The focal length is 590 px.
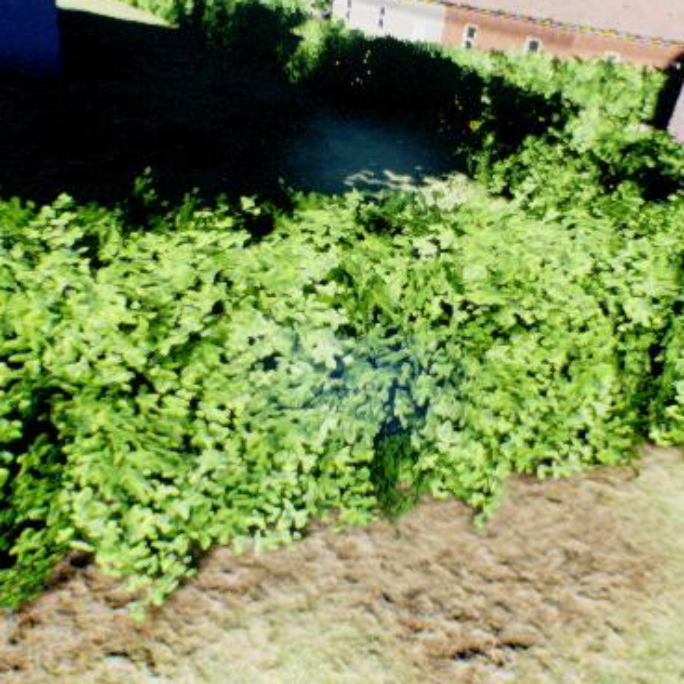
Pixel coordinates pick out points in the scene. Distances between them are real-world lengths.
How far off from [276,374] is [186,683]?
1794 mm

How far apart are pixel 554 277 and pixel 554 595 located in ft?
7.52

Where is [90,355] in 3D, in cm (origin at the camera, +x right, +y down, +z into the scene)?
(-123, 4, 302)

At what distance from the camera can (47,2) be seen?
599 inches

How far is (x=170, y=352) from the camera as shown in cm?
336

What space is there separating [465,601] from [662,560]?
69.4 inches

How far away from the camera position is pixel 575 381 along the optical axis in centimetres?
453

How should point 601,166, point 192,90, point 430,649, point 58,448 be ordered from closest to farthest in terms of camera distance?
point 58,448 < point 430,649 < point 601,166 < point 192,90

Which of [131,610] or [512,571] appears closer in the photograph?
[131,610]

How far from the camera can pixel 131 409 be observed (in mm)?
3395

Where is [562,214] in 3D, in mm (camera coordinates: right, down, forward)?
(1965, -1153, 5110)

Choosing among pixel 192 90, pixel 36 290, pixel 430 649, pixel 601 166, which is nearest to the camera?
pixel 36 290

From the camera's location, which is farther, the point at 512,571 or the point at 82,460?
the point at 512,571

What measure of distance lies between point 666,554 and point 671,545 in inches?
5.5

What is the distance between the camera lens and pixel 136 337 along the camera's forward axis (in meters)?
3.05

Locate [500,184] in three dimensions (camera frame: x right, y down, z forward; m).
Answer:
(3.30, -3.30, 11.87)

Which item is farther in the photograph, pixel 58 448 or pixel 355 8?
pixel 355 8

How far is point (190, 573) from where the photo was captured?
13.1 ft

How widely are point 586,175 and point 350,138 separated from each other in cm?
711

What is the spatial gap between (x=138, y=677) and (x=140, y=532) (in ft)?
2.51

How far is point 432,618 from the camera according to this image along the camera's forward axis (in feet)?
14.0

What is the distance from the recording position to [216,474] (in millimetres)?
3758

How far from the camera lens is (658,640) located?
435 centimetres
